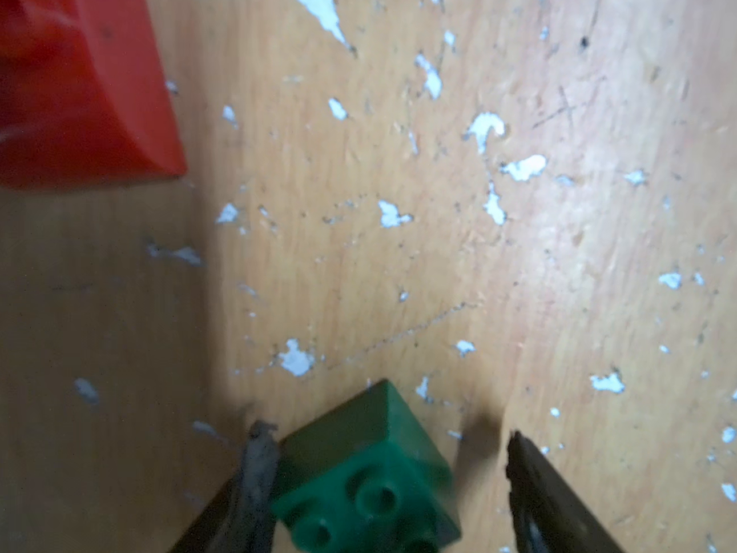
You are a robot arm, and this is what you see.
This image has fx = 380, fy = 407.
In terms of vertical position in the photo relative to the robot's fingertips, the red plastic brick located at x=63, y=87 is further up.
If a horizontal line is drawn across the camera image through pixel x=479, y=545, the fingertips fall above it.
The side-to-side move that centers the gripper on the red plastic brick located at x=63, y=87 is 5 cm to the left.
